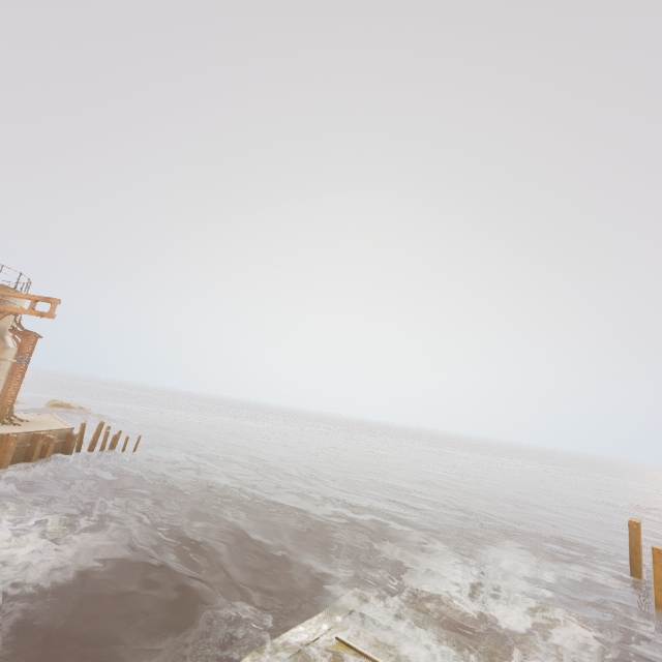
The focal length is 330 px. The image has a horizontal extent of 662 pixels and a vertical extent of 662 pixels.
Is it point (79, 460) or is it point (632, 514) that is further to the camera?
point (632, 514)

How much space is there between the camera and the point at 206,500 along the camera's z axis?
1816 cm

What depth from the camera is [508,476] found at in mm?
53094

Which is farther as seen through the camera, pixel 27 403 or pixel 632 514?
pixel 27 403

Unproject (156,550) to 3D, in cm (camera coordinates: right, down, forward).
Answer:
(-620, 782, 1178)

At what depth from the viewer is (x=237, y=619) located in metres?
8.84

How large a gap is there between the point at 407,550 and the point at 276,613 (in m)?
8.26

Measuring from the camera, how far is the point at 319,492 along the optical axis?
23.6 m

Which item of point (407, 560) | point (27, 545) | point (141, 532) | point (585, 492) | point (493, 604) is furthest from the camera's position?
point (585, 492)

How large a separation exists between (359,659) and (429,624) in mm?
2816

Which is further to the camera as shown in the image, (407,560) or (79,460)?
(79,460)

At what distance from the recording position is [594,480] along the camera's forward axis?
70.9 m

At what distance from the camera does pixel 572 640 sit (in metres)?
9.16

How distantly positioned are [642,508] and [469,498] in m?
23.6

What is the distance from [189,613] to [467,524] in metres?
18.4

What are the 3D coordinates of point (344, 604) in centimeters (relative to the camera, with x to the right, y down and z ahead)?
(37, 729, 882)

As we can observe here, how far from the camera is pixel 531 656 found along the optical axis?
8062mm

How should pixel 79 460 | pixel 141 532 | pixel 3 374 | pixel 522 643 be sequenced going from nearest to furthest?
1. pixel 522 643
2. pixel 141 532
3. pixel 3 374
4. pixel 79 460

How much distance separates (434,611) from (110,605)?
8.72m

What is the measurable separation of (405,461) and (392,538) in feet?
120

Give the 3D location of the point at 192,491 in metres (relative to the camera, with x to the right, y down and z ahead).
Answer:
(-8.03, 9.35, 19.25)

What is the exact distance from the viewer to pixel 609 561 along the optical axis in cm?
1853

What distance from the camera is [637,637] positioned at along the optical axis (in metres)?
11.0
